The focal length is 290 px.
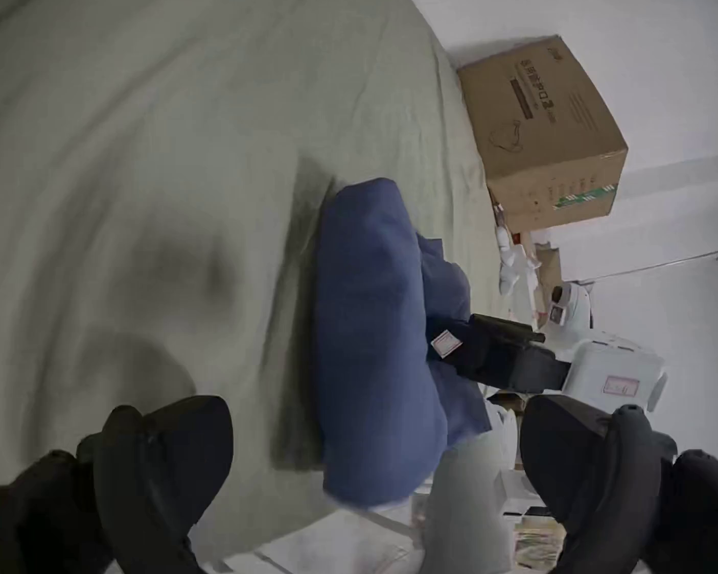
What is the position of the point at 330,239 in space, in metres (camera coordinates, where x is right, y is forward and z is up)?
(-0.016, 0.162, 0.027)

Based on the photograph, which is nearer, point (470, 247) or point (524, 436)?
point (524, 436)

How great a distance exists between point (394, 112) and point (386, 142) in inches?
2.64

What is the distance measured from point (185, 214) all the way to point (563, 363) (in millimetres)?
265

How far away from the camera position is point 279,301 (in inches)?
5.84

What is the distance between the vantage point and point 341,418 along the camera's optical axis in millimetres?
138

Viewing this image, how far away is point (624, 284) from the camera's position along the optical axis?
1967mm

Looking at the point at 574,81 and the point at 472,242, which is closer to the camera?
the point at 472,242

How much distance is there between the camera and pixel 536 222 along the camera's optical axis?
1071 millimetres

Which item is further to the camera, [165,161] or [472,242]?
[472,242]

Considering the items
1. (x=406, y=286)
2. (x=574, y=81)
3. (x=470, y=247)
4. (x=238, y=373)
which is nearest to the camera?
(x=238, y=373)

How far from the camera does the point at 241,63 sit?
13.4 centimetres

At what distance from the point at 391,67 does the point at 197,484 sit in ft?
1.496

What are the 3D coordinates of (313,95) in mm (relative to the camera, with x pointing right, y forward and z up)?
(-37, 188, 144)

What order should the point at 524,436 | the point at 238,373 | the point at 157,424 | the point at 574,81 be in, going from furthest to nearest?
the point at 574,81, the point at 238,373, the point at 524,436, the point at 157,424

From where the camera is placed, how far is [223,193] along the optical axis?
4.97 inches

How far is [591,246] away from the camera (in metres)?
2.016

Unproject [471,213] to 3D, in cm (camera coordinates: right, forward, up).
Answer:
(22.1, 53.2, 14.4)

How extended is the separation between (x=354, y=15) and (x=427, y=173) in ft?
0.802

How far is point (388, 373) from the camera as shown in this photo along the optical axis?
138 mm

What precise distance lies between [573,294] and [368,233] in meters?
0.180

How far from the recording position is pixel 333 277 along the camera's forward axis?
15.6 centimetres

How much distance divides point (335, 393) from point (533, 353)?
0.479ft
